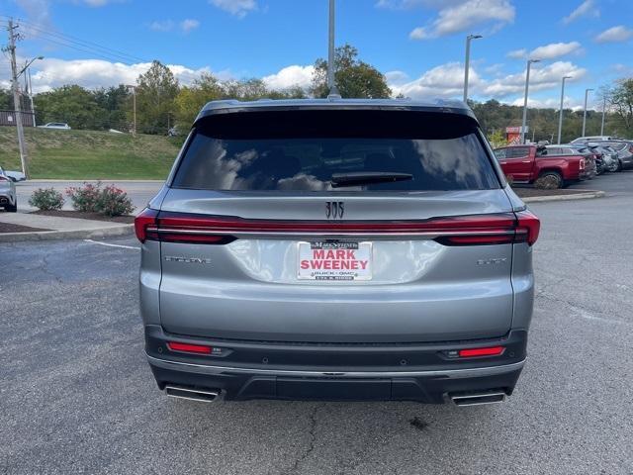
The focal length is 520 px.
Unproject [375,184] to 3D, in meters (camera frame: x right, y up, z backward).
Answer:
(0.29, 0.26, -2.58)

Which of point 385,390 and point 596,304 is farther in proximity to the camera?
point 596,304

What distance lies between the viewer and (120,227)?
1074 cm

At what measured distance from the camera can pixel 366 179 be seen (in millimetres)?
2568

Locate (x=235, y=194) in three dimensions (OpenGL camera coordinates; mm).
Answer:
(-398, 213, -2547)

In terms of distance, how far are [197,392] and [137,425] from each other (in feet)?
2.65

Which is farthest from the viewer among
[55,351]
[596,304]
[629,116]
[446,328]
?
[629,116]

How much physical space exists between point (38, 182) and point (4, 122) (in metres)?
32.0

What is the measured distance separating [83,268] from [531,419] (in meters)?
6.30

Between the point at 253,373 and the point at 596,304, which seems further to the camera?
the point at 596,304

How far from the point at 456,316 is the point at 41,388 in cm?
299

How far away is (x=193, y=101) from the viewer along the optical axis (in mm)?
60094

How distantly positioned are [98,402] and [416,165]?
261 centimetres

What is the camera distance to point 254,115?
285 cm

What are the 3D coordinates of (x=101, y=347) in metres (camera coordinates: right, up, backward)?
(-1.84, -0.95, -4.42)

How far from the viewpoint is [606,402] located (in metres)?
3.48

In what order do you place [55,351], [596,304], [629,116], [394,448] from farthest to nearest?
1. [629,116]
2. [596,304]
3. [55,351]
4. [394,448]

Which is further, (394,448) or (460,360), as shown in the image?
(394,448)

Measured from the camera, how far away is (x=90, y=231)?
10234 mm

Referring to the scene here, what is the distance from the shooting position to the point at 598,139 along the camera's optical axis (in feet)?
146

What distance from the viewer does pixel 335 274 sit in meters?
2.45

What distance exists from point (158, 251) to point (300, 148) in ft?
2.95

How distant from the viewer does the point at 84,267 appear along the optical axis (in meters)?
7.47
